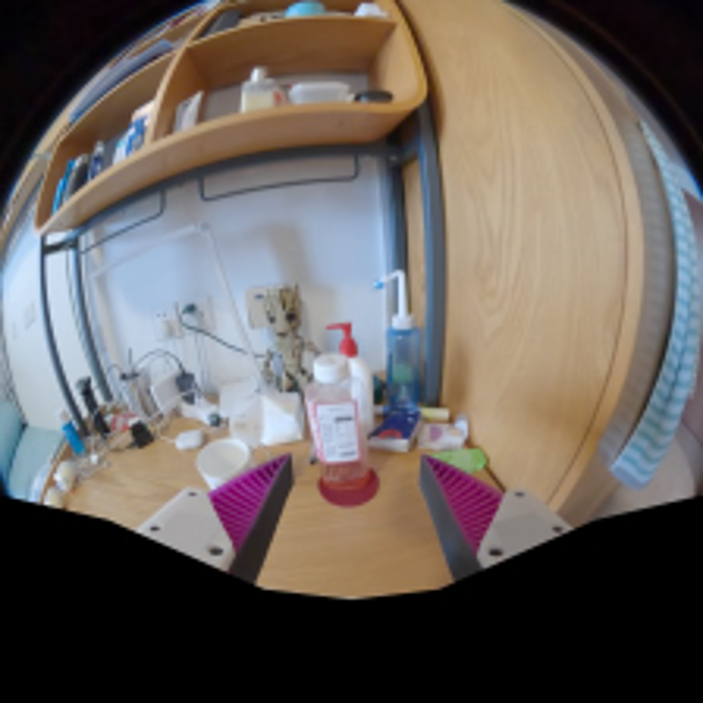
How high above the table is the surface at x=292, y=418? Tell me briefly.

Measured up from the table, the surface at x=292, y=418 is at 5.3 cm.

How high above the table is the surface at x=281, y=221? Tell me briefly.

The surface at x=281, y=221 is 37.0 cm above the table.

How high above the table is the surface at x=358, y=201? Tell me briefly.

The surface at x=358, y=201 is 39.6 cm above the table.

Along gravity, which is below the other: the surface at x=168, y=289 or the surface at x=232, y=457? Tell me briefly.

Of the surface at x=168, y=289 and the surface at x=232, y=457, the surface at x=232, y=457 is lower.

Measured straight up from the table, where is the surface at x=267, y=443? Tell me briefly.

Relative to the table, the height of the surface at x=267, y=443 is 0.0 cm.

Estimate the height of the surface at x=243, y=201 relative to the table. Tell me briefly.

Relative to the table, the height of the surface at x=243, y=201 is 43.0 cm.

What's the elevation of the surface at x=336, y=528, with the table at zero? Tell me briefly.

Measured up from the table, the surface at x=336, y=528 is at 0.0 cm.

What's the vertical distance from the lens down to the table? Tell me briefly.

The lens's height over the table is 31.5 cm.

